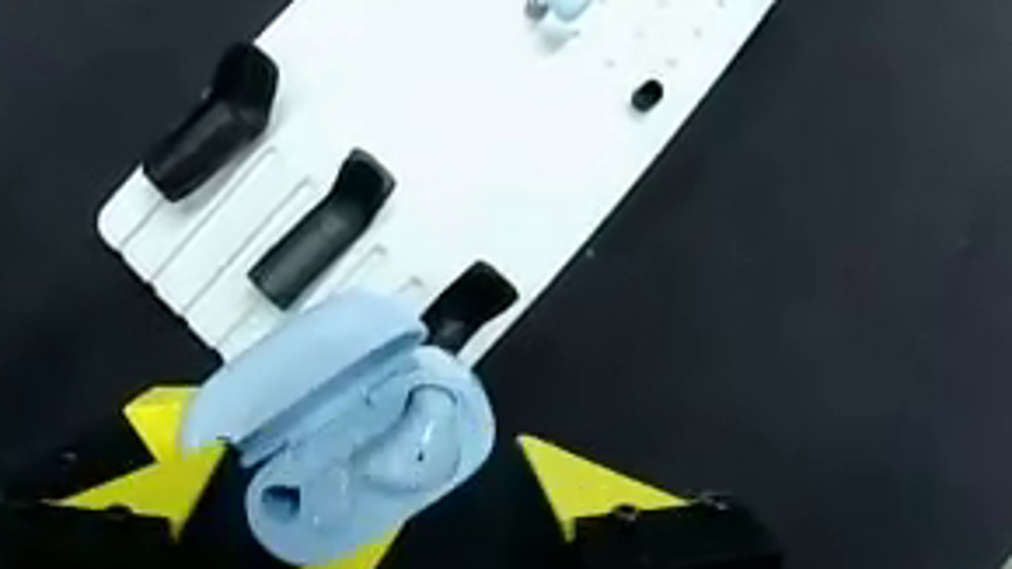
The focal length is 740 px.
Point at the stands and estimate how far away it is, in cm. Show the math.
Position in the image: (336, 204)
Edge pixels: (265, 297), (383, 164)
Size in pixels = √((383 - 265)² + (297 - 164)²) = 178 px
Real size ≈ 6.7 cm
Distance = focal length × real size / size in pixels = 740 × 6.7 / 178 = 27.9 cm
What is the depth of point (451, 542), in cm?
28.7
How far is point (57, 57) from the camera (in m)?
0.317
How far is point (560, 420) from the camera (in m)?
0.292
